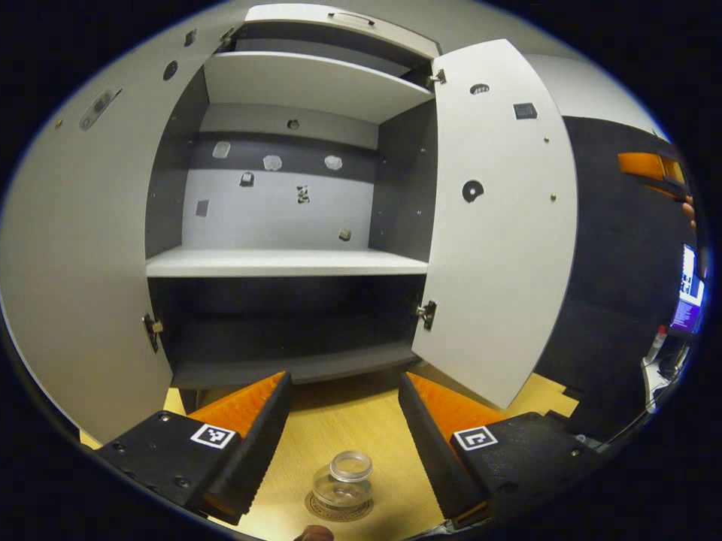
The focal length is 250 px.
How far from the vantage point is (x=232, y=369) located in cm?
30.8

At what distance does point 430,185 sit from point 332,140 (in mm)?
310

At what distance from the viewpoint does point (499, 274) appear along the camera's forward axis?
0.944 feet

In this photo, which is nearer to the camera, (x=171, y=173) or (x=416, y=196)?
(x=171, y=173)

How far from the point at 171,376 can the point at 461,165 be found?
58.7 centimetres

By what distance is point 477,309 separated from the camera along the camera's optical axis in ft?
1.036

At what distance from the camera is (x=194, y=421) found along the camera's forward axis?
0.062 metres

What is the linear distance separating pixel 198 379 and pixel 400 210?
1.754 feet

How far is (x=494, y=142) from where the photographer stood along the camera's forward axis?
0.274 meters

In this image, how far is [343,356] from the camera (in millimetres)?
395

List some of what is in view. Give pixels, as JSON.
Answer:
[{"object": "coaster", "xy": [341, 516]}]

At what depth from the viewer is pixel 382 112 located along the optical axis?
50.9cm

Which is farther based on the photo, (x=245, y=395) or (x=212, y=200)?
(x=212, y=200)

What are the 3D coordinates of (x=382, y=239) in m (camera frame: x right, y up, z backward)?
(0.054, 0.088, -0.592)

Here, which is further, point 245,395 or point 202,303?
point 202,303

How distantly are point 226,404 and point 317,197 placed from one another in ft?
1.831

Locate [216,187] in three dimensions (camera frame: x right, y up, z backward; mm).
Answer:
(-333, 223, -458)

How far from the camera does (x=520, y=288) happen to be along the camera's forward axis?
10.19 inches
